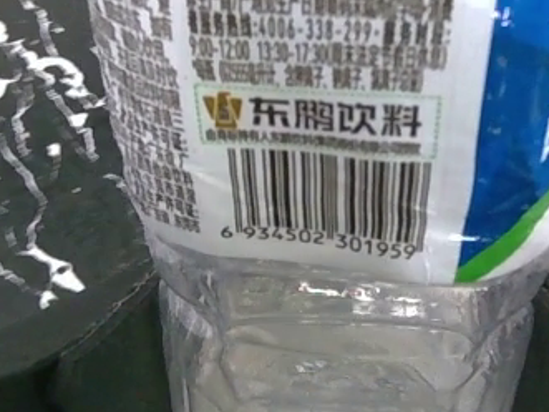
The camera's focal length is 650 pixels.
**Need the farther of the point at (x=116, y=259) and the point at (x=335, y=12) from the camera.**
the point at (x=116, y=259)

**Depth reading at the point at (x=183, y=29)?**
roughly 67 millimetres

**How much distance separates the camera from the point at (x=256, y=346)?**
roughly 98 millimetres

**whats closer to the camera the point at (x=45, y=130) or the point at (x=199, y=105)**
the point at (x=199, y=105)

**Compute the norm of the vector from the point at (x=116, y=259) to the point at (x=199, y=105).**
roughly 305 millimetres

**Please report the distance between the lens and the point at (x=476, y=72).**
roughly 64 millimetres

